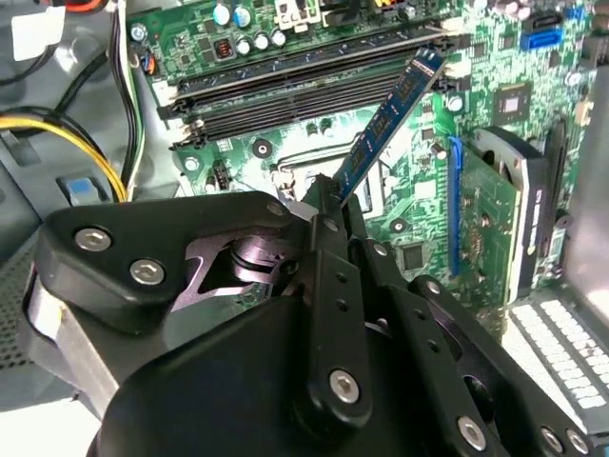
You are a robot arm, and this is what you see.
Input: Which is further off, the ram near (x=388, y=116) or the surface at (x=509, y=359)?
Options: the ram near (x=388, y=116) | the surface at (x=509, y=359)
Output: the ram near (x=388, y=116)
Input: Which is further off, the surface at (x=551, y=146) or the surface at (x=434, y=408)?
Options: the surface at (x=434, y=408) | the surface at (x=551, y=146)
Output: the surface at (x=551, y=146)
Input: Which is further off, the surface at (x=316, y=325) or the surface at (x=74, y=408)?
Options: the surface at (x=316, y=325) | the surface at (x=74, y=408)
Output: the surface at (x=74, y=408)
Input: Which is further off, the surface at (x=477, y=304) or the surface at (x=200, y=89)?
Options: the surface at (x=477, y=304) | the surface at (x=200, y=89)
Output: the surface at (x=477, y=304)
